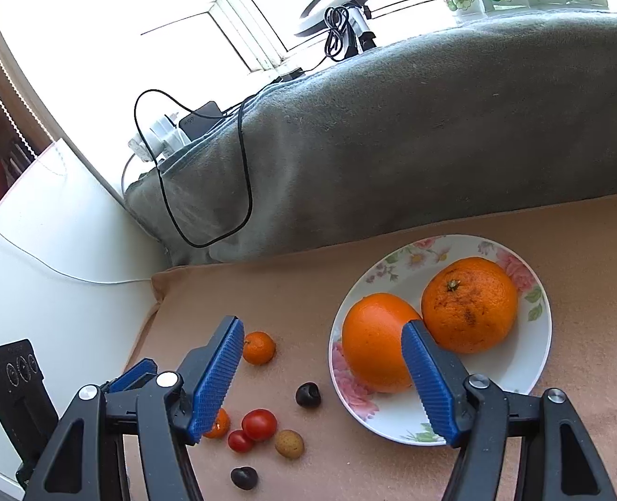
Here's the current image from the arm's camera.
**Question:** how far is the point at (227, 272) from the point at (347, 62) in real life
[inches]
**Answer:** Around 14.1 inches.

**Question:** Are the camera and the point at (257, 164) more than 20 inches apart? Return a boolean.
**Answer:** False

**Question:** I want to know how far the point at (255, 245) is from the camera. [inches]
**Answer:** Around 14.5 inches.

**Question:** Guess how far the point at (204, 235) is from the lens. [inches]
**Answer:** Around 16.3 inches.

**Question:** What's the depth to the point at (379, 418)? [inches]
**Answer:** Around 7.0 inches.

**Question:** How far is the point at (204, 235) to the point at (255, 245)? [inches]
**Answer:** Around 4.0 inches.

